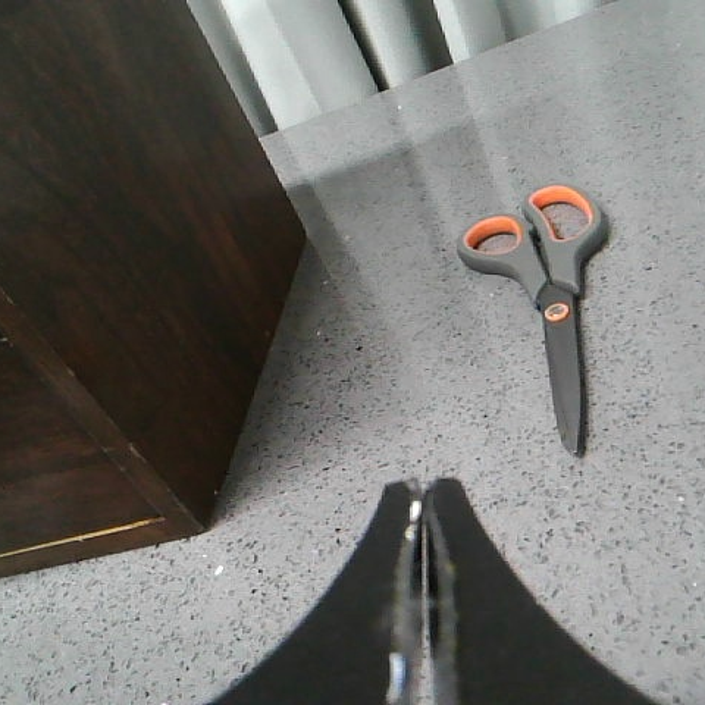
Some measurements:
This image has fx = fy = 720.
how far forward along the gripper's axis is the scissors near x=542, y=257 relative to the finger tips 27.2 cm
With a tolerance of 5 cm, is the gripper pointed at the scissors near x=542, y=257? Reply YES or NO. NO
